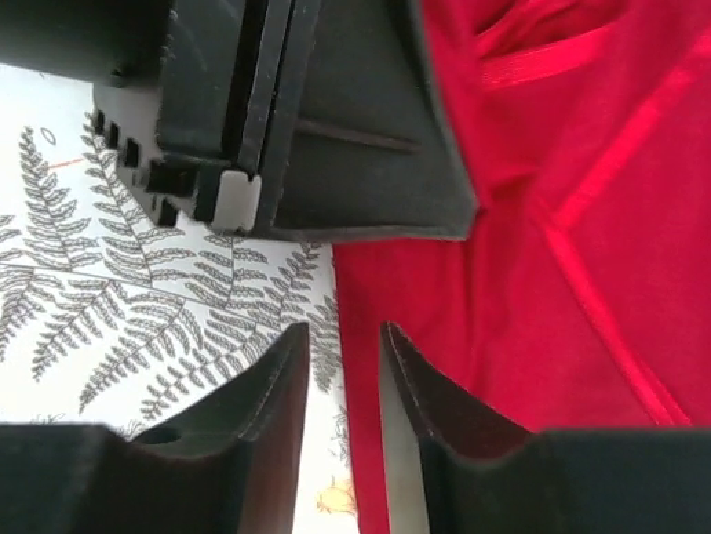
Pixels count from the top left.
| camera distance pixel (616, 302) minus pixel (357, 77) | 8 cm |
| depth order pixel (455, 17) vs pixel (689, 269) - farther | Pixel (689, 269) |
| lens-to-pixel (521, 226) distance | 19 cm |
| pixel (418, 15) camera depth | 12 cm |
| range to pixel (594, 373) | 21 cm |
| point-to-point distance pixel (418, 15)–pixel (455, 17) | 4 cm |
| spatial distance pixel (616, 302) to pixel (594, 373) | 3 cm |
